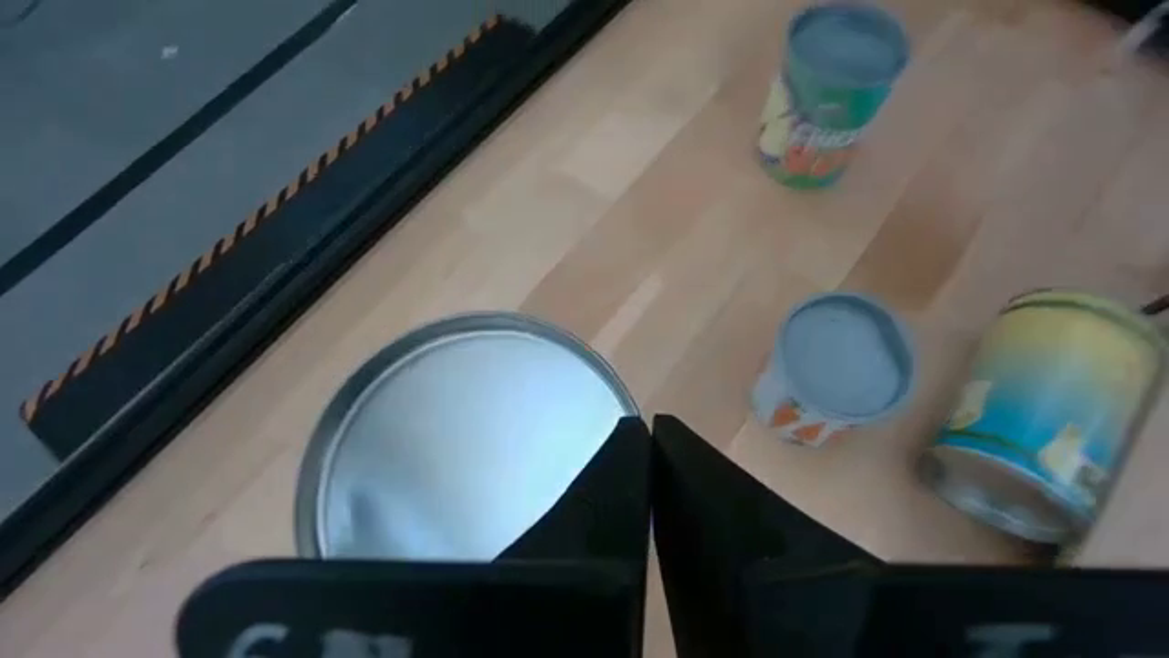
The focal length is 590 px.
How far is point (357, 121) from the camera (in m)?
1.643
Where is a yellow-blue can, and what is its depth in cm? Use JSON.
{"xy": [1020, 465], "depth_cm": 24.3}
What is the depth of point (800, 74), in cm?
31.1
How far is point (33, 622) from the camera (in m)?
0.293
